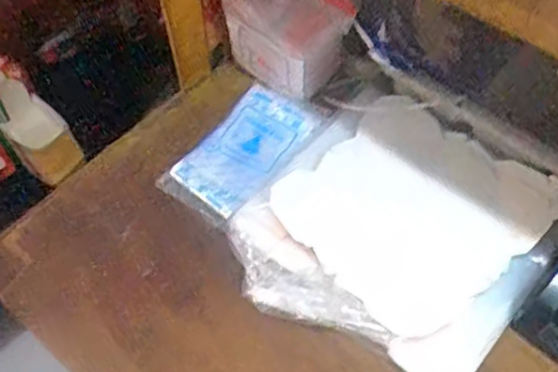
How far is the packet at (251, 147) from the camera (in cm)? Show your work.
Edge pixels: (295, 100), (190, 206)
True size ~ 19.3 cm
Apparent size = sqrt((295 - 190)**2 + (206 - 100)**2) = 149 px
Focal length ~ 610 px
Depth = focal length * true size / apparent size = 610 * 19.3 / 149 = 79.0 cm
